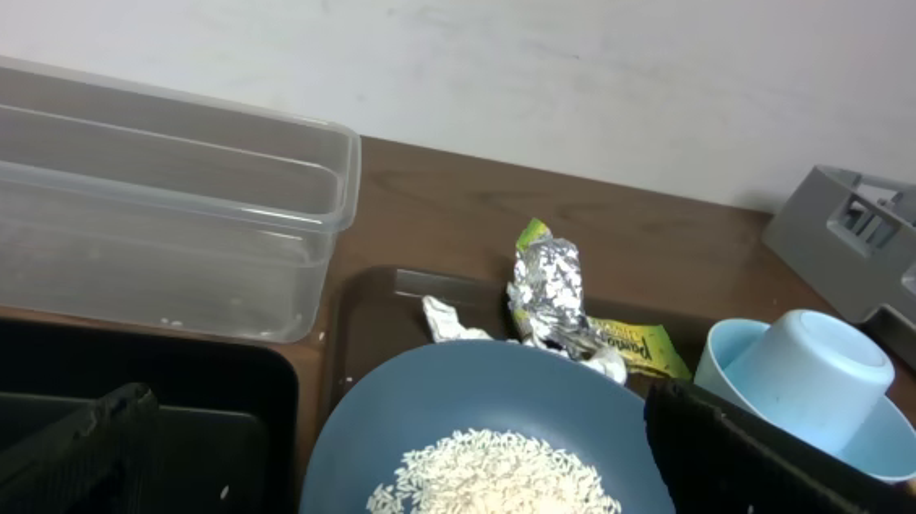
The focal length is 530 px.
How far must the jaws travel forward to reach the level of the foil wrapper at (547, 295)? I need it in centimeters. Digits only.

23.3

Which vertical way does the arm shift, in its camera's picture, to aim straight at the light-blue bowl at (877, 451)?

down

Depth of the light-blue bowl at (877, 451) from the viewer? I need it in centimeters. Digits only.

30.6

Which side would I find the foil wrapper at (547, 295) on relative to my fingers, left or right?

right

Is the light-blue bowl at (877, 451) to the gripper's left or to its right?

right

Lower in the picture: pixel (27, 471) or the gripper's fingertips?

pixel (27, 471)

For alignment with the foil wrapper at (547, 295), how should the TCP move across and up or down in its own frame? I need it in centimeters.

right by 10.0 and down by 13.2

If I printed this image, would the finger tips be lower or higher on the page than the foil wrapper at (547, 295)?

lower

